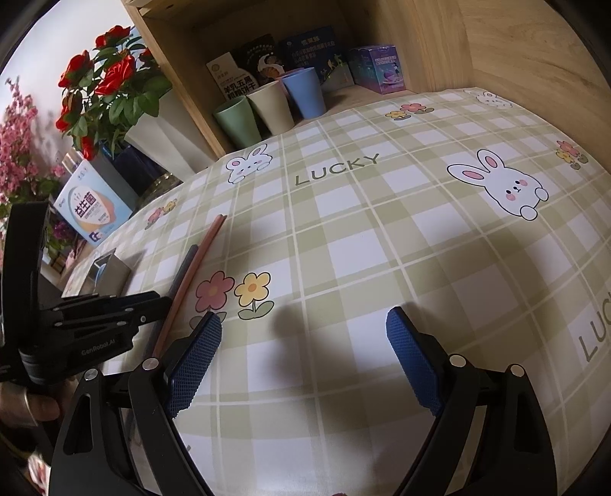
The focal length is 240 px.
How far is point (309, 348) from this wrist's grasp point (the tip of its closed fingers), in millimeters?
18

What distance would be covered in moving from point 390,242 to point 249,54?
0.552m

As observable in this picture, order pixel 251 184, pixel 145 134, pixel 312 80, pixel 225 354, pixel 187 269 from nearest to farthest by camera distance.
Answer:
pixel 225 354
pixel 187 269
pixel 251 184
pixel 145 134
pixel 312 80

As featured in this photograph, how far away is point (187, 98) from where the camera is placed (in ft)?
0.973

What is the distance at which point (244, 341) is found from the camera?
145mm

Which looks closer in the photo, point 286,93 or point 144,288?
point 144,288

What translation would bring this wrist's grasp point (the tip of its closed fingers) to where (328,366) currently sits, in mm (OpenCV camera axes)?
(14, 24, -13)

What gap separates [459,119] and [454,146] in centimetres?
8.4

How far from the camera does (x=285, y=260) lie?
0.582ft

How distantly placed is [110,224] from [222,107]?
1.641ft

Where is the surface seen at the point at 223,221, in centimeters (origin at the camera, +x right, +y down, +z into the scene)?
(-8.5, -3.5, 24.6)

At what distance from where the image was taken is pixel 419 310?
11.6 cm

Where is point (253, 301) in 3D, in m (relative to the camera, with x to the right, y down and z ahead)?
(-0.034, 0.034, 0.163)

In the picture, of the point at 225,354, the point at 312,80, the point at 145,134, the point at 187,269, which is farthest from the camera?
the point at 312,80

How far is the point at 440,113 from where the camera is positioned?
0.804 ft

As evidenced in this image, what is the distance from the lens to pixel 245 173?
1.010ft

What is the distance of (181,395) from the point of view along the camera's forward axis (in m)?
0.067

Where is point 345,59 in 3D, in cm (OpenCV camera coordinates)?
(12.1, -53.3, 47.5)

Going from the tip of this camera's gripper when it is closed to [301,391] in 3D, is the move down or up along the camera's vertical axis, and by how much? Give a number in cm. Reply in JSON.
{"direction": "down", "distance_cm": 3.8}

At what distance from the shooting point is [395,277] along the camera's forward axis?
0.134m

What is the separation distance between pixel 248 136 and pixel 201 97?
0.416ft

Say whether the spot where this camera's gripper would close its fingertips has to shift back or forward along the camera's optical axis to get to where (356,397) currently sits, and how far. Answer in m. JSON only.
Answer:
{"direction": "back", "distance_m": 0.029}

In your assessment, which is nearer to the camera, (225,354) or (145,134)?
(225,354)

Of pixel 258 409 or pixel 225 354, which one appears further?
pixel 225 354

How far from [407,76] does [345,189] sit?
15.74 inches

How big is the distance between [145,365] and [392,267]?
0.140 m

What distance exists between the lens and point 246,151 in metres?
0.359
